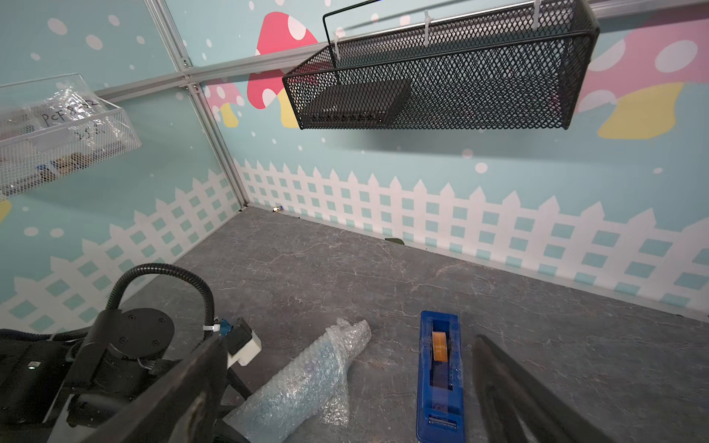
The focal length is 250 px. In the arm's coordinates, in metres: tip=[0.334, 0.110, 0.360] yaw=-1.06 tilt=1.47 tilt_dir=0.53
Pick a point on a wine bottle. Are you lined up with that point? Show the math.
Wine bottle: at (306, 374)
Going straight down, the gripper lands: below the image
Offset right in the image ≈ -0.114 m
Offset up in the image ≈ 0.150 m
Image right, in the arm's axes = (cos(yaw), sin(yaw)) = (cos(-1.06), sin(-1.06)) = (0.489, -0.872)
Image up, in the arm's axes = (-sin(yaw), cos(yaw)) = (0.872, 0.489)
Move = offset right · image right + offset up · image up = -0.114 · (0.489, -0.872) + 0.150 · (0.872, 0.489) = (0.075, 0.173) m
Target = tip + move = (0.334, 0.110) + (0.075, 0.173) = (0.409, 0.283) m
Length of the move = √(0.075² + 0.173²) = 0.189 m
Lined up (within 0.02 m)? 0.189 ≥ 0.02, so no
